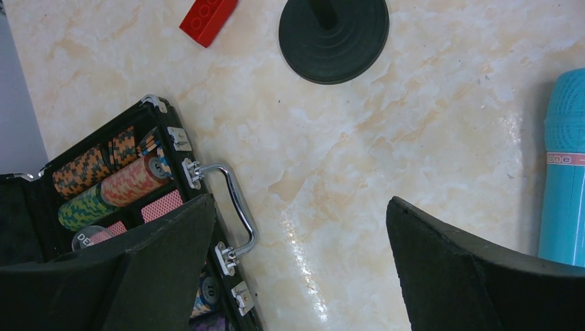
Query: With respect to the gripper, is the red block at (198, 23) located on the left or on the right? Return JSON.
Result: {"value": "left"}
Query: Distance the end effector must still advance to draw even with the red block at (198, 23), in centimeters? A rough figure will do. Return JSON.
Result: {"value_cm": 25}
